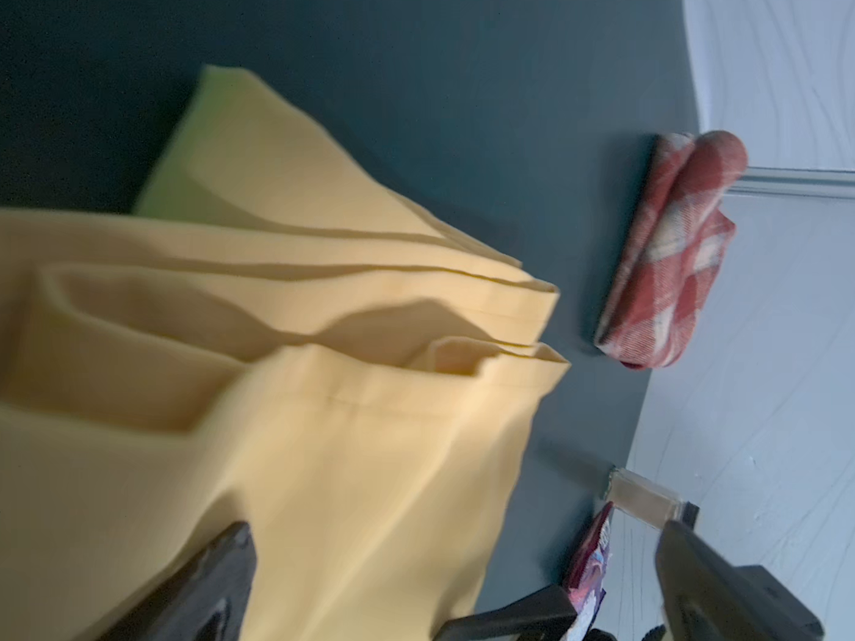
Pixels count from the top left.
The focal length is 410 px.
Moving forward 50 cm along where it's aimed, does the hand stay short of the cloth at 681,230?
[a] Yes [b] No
[b]
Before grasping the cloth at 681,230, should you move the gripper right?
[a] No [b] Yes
[b]
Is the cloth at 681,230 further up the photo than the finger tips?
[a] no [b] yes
[b]
